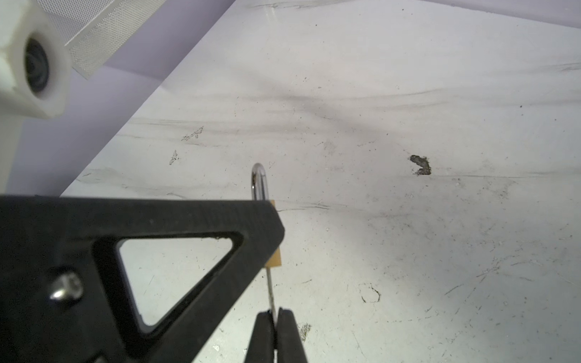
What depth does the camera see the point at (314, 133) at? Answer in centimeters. 38.3 cm
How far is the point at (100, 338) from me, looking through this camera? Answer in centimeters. 5.6 cm
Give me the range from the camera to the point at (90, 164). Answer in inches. 18.3 in
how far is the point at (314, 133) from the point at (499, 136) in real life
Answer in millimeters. 234 mm
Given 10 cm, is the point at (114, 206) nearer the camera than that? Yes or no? Yes
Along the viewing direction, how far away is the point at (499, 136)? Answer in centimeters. 32.5 cm
